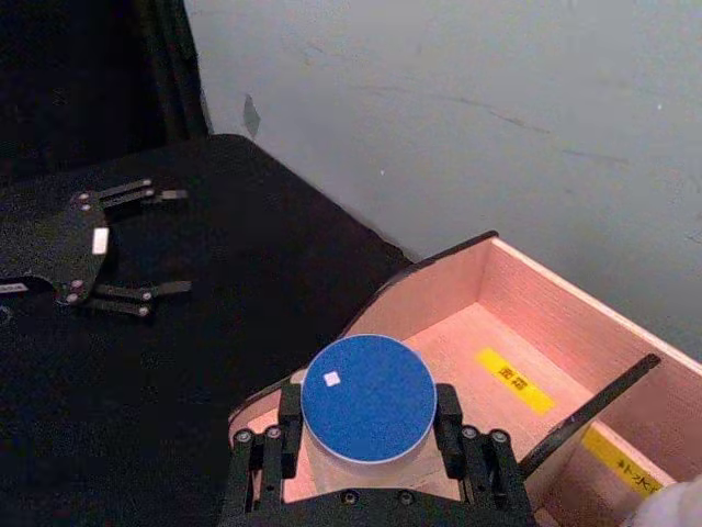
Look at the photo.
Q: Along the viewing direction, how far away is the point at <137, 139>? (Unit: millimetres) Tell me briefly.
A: The point at <137, 139> sits 835 mm from the camera.
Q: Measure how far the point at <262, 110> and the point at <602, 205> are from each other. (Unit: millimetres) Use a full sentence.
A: The Euclidean distance from the point at <262, 110> to the point at <602, 205> measures 526 mm.
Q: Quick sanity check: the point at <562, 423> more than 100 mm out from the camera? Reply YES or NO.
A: YES
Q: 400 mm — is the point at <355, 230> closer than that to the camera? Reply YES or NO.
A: NO
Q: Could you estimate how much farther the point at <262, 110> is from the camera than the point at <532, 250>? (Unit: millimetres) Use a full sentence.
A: The depth offset of the point at <262, 110> relative to the point at <532, 250> is 319 mm.
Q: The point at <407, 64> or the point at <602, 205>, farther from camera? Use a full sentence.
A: Between the point at <407, 64> and the point at <602, 205>, the greater distance from the camera belongs to the point at <407, 64>.
